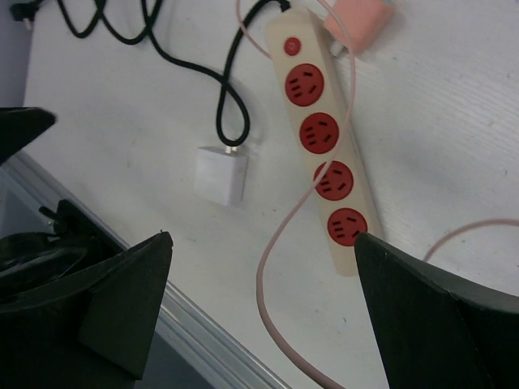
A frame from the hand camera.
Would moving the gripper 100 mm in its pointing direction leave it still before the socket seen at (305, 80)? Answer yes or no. Yes.
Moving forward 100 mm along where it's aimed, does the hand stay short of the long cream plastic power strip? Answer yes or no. Yes.
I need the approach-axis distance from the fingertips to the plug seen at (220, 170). 161 mm.
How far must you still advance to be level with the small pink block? 192 mm.
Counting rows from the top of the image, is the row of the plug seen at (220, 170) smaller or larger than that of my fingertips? Smaller.
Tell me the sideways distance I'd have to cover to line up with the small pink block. Right: 81 mm.
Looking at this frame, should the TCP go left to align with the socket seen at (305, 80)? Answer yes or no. No.
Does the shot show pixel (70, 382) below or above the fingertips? Below.
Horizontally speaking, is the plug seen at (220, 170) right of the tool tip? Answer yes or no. No.
